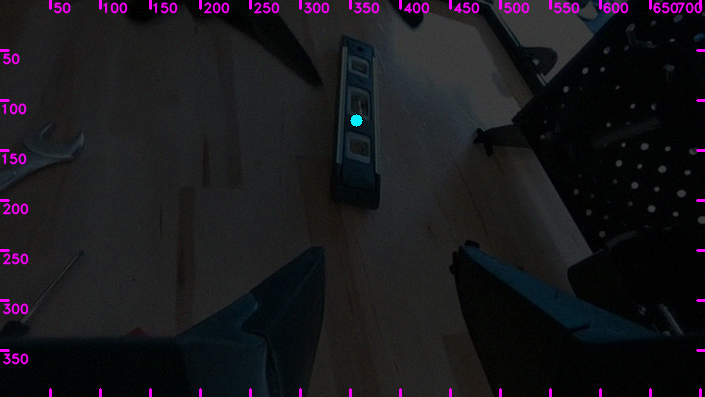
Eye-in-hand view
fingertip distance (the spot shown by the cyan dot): 238 millimeters.
